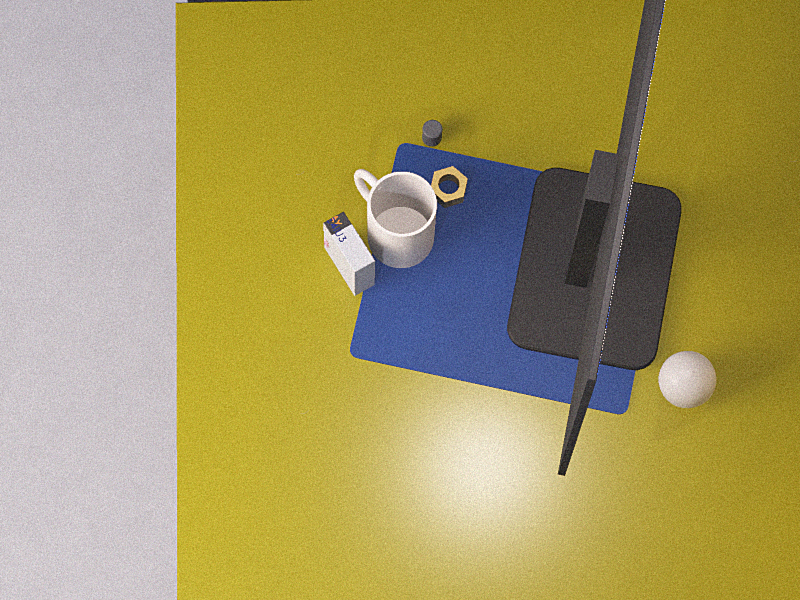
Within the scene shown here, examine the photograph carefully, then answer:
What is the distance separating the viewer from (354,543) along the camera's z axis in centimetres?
258.6

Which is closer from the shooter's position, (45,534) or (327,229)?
(327,229)

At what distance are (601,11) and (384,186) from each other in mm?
370

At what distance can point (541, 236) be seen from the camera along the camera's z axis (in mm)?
2688

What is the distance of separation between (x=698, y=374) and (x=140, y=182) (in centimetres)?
127.5

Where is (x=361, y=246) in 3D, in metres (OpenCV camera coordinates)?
(-0.042, -0.059, 2.603)

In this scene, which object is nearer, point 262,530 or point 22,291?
point 262,530

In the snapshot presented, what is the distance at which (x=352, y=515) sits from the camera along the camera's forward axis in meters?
2.60

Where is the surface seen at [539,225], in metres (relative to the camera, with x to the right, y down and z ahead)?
(0.158, -0.084, 2.692)

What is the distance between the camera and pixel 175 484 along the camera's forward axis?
3.46 m

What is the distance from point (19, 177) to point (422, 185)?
1163 millimetres

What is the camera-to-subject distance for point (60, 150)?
362.2 cm

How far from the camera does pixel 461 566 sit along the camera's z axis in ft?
8.46

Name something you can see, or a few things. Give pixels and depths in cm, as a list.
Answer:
- box (349, 253): 260.0 cm
- cylinder (432, 133): 270.7 cm

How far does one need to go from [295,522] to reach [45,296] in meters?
1.07

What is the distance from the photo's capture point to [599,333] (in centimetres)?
214.2

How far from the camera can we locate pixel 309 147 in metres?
2.73
